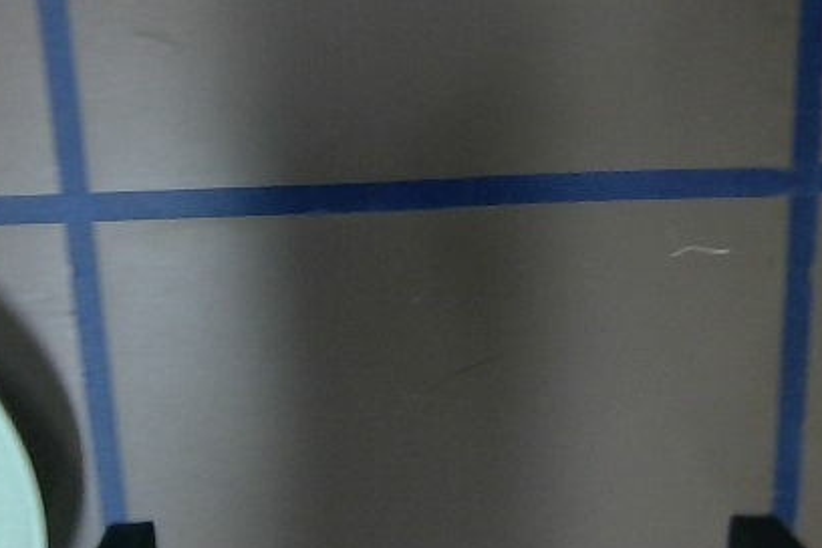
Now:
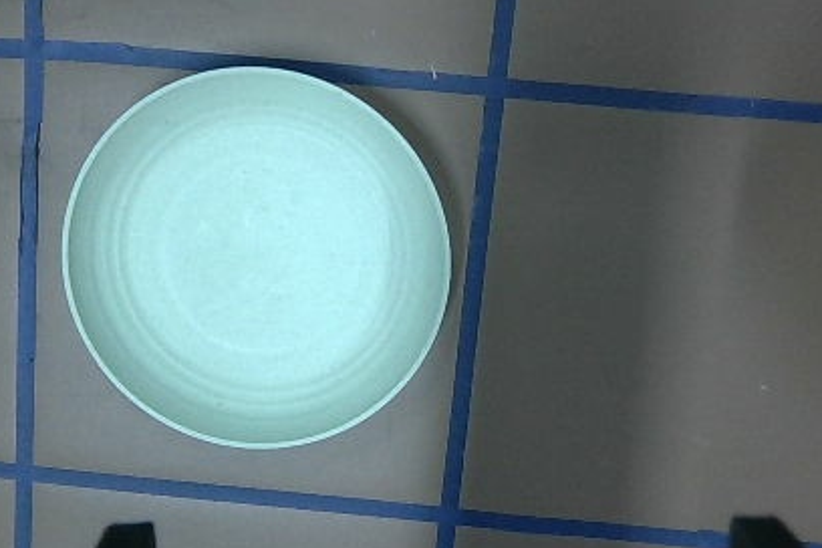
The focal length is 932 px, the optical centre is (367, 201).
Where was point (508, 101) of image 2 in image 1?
[99, 226]
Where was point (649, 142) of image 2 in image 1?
[320, 261]
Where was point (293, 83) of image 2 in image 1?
out of view
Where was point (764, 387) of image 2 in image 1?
out of view
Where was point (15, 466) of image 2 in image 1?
out of view
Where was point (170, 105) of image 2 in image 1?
out of view
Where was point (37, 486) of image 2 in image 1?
out of view
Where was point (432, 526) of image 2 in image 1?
out of view
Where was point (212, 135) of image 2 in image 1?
out of view
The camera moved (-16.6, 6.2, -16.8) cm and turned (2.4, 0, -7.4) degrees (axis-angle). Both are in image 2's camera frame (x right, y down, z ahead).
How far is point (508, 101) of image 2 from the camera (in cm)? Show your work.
Match in image 1: (99, 226)
Lens distortion: small
With the camera's turn undone = (99, 226) rotated by (-2.4, 0, 7.4) degrees = (95, 230)
Disparity in x = 95 - 508 = -413 px
Pixels from centre = 95 - 367 = -272 px
Depth = (focal length * move right - pixels from centre * move ahead) / disparity = (932 * (-16.6) - (-272) * (-16.8)) / (-413) = (-15471.2 - 4569.6) / (-413) = -20040.8 / (-413) = 48.5 cm
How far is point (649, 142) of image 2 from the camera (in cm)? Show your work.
Match in image 1: (320, 261)
Lens distortion: small
With the camera's turn undone = (320, 261) rotated by (-2.4, 0, 7.4) degrees = (310, 294)
Disparity in x = 310 - 649 = -339 px
Pixels from centre = 310 - 367 = -57 px
Depth = (focal length * move right - pixels from centre * move ahead) / disparity = (932 * (-16.6) - (-57) * (-16.8)) / (-339) = (-15471.2 - 957.6) / (-339) = -16428.8 / (-339) = 48.5 cm
